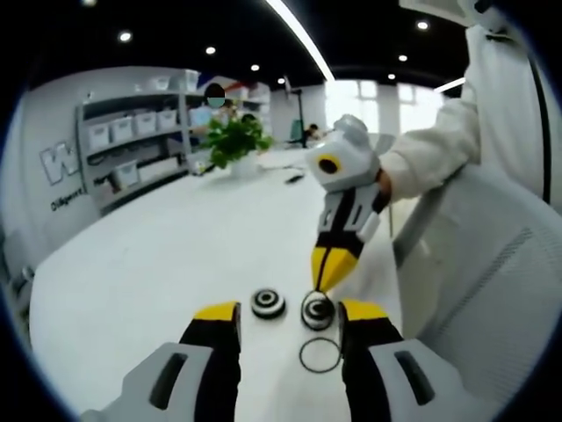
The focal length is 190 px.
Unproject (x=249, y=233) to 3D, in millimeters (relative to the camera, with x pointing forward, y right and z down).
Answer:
(398, -78, 38)

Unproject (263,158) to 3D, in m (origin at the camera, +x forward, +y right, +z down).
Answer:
(1.388, -0.169, -0.441)

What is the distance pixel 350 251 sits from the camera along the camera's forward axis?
0.18m

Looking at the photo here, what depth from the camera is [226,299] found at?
0.23m

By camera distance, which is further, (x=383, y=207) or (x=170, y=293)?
(x=170, y=293)

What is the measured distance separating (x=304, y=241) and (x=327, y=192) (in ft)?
0.44

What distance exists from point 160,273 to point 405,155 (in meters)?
0.46

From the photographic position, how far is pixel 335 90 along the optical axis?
402.6 centimetres

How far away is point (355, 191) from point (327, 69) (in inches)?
184.33

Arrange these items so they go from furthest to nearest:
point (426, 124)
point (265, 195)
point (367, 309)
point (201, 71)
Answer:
point (426, 124) → point (201, 71) → point (265, 195) → point (367, 309)

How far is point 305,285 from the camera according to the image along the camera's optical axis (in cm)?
25.3

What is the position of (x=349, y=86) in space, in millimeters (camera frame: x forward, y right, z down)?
(3858, 1665, -3404)

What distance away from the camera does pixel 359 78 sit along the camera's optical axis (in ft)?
11.97

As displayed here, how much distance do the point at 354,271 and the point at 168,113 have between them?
2.56m

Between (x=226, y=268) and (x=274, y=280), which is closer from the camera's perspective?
(x=274, y=280)

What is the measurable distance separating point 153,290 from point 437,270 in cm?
166.8

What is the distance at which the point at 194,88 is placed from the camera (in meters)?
2.15

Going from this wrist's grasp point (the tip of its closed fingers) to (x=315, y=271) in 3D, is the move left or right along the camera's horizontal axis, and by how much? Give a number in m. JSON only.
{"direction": "right", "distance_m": 0.028}

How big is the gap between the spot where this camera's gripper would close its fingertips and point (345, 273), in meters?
0.08

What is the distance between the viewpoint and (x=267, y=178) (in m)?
0.84

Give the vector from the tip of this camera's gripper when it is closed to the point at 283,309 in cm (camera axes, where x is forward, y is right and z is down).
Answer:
(9.3, -0.7, 5.5)

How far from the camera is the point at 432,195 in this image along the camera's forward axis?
249 millimetres

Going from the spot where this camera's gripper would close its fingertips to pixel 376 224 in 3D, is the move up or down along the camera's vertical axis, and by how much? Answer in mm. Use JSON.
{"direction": "up", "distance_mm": 49}

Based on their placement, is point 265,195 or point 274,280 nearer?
point 274,280

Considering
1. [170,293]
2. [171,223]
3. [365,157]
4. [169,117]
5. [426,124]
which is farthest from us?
[426,124]

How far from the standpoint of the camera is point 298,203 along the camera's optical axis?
52.9cm

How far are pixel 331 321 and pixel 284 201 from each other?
40.5cm
